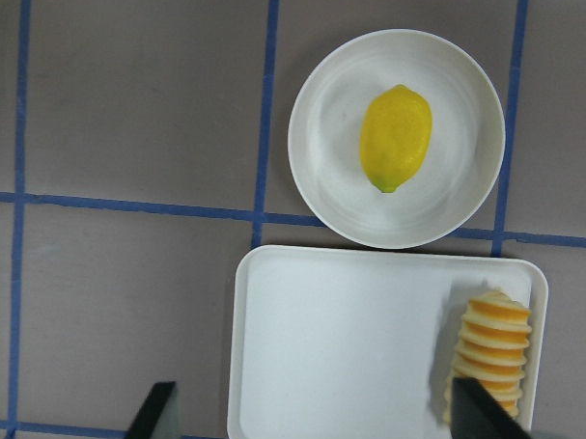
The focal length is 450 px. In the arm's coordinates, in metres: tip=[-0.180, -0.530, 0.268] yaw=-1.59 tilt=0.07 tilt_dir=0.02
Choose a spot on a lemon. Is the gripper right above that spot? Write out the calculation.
Lemon: pixel (396, 131)
Where the gripper would land: (293, 275)
Gap right in the image: about 0.088 m
Gap up in the image: about 0.129 m
Image right, in the arm's axes = (cos(yaw), sin(yaw)) = (cos(-1.59), sin(-1.59)) = (-0.019, -1.000)
Image up, in the arm's axes = (-sin(yaw), cos(yaw)) = (1.000, -0.019)
Move = gap right * image right + gap up * image up = 0.088 * (-0.019, -1.000) + 0.129 * (1.000, -0.019) = (0.127, -0.090) m
Target = tip + move = (-0.180, -0.530) + (0.127, -0.090) = (-0.053, -0.620) m
Length of the move = sqrt(0.127^2 + (-0.090)^2) = 0.156 m
Lined up (within 0.02 m)? 0.156 >= 0.02, so no
